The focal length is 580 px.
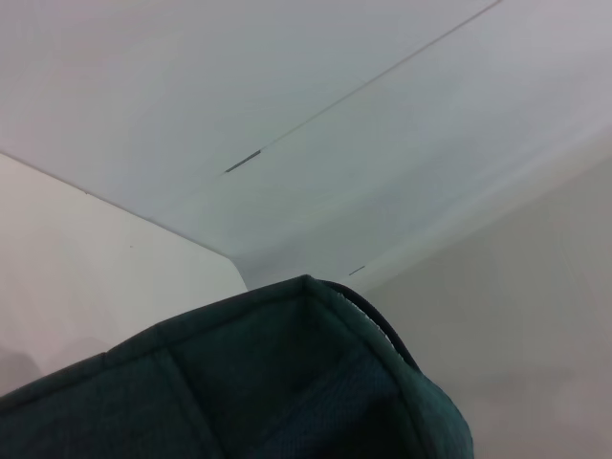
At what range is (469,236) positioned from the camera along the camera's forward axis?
59.31 inches

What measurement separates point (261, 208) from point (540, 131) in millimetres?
538

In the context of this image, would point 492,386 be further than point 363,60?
Yes

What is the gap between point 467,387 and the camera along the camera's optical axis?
1.49 meters

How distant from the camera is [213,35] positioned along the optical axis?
1.384ft

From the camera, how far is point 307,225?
2.845 ft

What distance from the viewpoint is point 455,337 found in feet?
4.92

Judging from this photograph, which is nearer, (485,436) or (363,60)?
(363,60)

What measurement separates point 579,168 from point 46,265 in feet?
4.34

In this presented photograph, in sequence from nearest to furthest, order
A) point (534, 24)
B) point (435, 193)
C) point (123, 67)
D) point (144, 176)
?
point (123, 67)
point (144, 176)
point (534, 24)
point (435, 193)

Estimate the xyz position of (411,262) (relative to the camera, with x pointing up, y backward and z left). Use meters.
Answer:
(-0.077, -1.470, -0.281)

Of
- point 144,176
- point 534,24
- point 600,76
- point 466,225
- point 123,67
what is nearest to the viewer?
point 123,67

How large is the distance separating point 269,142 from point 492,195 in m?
0.79

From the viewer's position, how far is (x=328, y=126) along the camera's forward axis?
62.5cm

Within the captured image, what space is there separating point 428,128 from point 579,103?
1.140 feet

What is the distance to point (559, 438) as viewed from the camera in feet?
4.79

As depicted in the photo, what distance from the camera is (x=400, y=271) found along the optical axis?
1.50 meters

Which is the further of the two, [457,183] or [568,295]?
[568,295]

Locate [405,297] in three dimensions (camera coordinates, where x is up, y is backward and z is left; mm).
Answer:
(-172, -1517, -276)

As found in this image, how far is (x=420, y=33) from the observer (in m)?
0.55

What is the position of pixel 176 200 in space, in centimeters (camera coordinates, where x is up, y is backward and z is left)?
(3.3, -61.3, 13.0)

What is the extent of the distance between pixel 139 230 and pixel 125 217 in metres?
0.02

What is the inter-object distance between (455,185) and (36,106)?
786 mm
